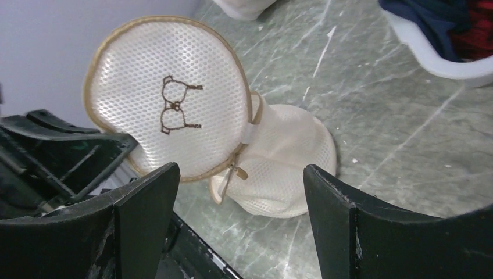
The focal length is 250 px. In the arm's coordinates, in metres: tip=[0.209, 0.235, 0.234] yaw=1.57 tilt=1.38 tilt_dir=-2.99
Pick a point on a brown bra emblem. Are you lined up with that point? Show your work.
Brown bra emblem: pixel (173, 121)
Going straight down, the gripper lands at: (360, 217)
Offset right in the picture ≈ -0.097 m
Offset up in the picture ≈ 0.074 m
Picture right, in the arm's axes = (cos(yaw), sin(yaw)) = (cos(1.57), sin(1.57)) = (0.001, 1.000)
Picture up, in the arm's axes = (-sin(yaw), cos(yaw)) = (-1.000, 0.001)
Move = offset right × picture right + offset up × picture up = -0.097 × (0.001, 1.000) + 0.074 × (-1.000, 0.001) = (-0.074, -0.097) m
New position = tip + move = (0.209, 0.235) + (-0.074, -0.097) = (0.135, 0.138) m
Distance to move = √((-0.074)² + (-0.097)²) = 0.122 m
Lined up (within 0.02 m)? 0.122 ≥ 0.02, so no
